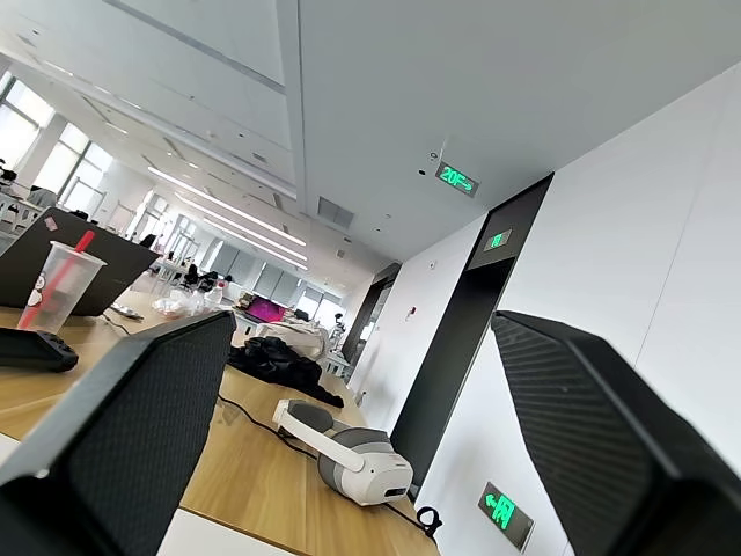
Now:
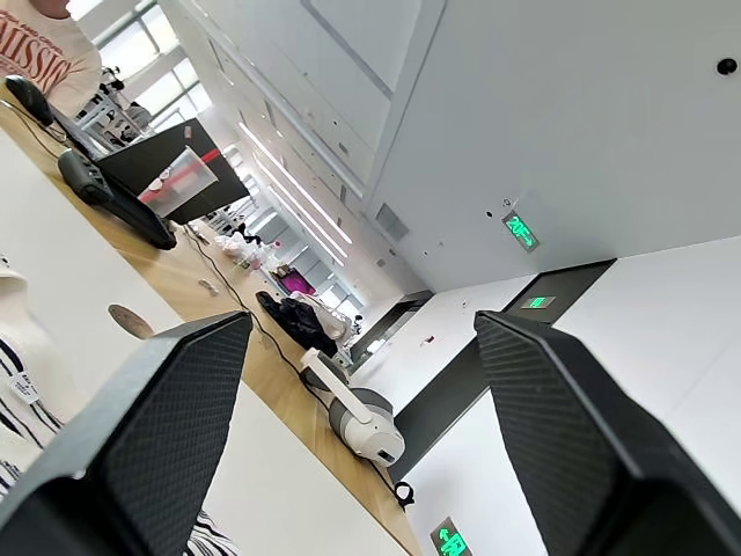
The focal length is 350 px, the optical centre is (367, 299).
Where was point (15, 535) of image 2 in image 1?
on the gripper
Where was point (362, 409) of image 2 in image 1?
[352, 456]
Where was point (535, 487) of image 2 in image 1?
on the gripper
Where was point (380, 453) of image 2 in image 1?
[387, 493]
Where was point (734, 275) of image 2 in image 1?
[670, 151]
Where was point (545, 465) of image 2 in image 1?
on the gripper
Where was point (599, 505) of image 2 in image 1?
on the gripper
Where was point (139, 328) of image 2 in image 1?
hidden
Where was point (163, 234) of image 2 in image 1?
[56, 355]
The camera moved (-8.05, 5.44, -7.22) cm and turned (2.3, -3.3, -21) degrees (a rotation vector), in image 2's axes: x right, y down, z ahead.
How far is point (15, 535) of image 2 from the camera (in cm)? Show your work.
In image 1: it moves with the camera, so can't triangulate
Depth ≈ 4.2 cm
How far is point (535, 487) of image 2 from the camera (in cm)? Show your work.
In image 1: it moves with the camera, so can't triangulate
Depth ≈ 7.5 cm
